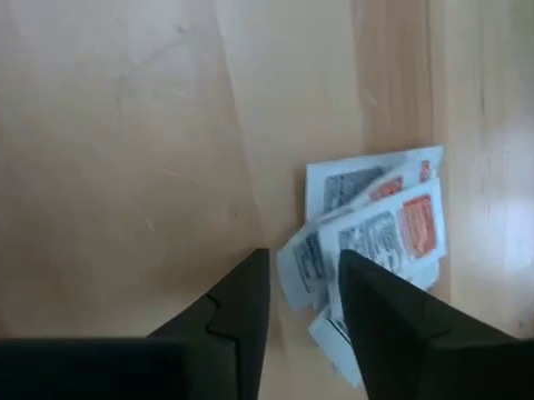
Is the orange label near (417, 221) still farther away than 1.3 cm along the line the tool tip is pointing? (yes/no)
Yes
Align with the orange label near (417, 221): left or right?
Right
